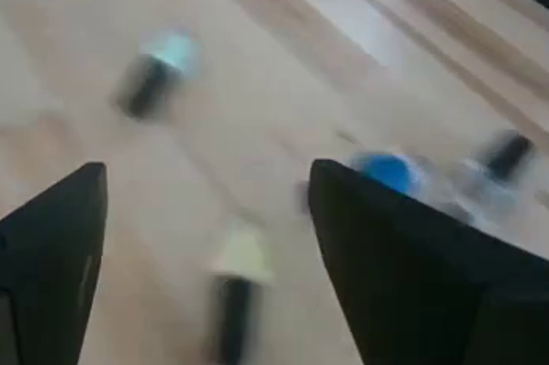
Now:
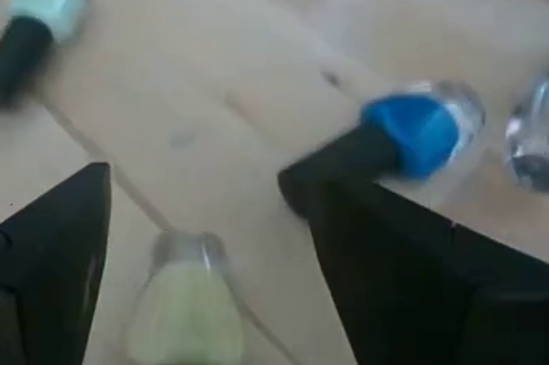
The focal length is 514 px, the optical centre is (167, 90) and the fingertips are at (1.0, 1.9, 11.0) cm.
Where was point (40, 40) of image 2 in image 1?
[160, 77]
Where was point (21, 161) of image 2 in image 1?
[146, 155]
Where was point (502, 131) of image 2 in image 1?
[440, 187]
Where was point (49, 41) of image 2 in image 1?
[169, 80]
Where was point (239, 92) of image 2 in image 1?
[288, 134]
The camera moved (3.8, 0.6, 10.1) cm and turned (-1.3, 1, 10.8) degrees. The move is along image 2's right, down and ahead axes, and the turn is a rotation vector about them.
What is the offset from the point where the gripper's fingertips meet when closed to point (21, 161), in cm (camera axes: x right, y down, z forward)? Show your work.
In image 1: (146, 155)
Lens distortion: small
Without the rotation = (146, 155) rotated by (1.3, -1, -10.8) degrees = (149, 147)
Disparity in x = 149 - 21 = 128 px
Pixels from centre = 149 - 167 = -18 px
Depth = (focal length * move right - pixels from centre * move ahead) / disparity = (514 * 3.8 - (-18) * 10.1) / 128 = (1953.2 - (-181.8)) / 128 = 2135 / 128 = 16.7 cm
Right of the camera = (x - centre x) * depth / focal length = (21 - 167) * 16.7 / 514 = -4.7 cm
Down from the camera = (y - centre y) * depth / focal length = (161 - 90) * 16.7 / 514 = 2.3 cm
Offset = (right, down, depth) - fingertips = (-4.7, 2.3, 16.7) - (1.0, 1.9, 11.0) = (-5.7, 0.4, 5.7) cm
Between the fingers? no
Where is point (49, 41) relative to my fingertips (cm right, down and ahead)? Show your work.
In image 1: (169, 80)
Lens distortion: small
Without the rotation = (169, 80) rotated by (1.3, -1, -10.8) degrees = (157, 69)
Disparity in x = 157 - 49 = 108 px
Pixels from centre = 157 - 167 = -10 px
Depth = (focal length * move right - pixels from centre * move ahead) / disparity = (514 * 3.8 - (-10) * 10.1) / 108 = (1953.2 - (-101)) / 108 = 2054.2 / 108 = 19.0 cm
Right of the camera = (x - centre x) * depth / focal length = (49 - 167) * 19.0 / 514 = -4.4 cm
Down from the camera = (y - centre y) * depth / focal length = (41 - 90) * 19.0 / 514 = -1.8 cm
Offset = (right, down, depth) - fingertips = (-4.4, -1.8, 19.0) - (1.0, 1.9, 11.0) = (-5.4, -3.7, 8.0) cm
Between the fingers? no
